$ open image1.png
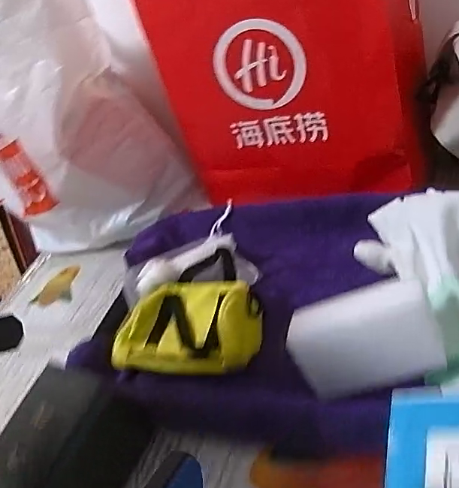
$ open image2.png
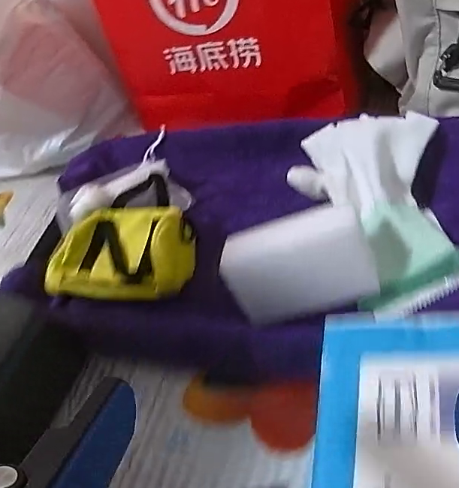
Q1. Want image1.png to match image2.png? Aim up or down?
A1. Down.

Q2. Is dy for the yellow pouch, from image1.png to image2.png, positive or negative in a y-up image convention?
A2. Positive.

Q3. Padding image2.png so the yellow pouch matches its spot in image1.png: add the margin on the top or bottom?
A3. Top.

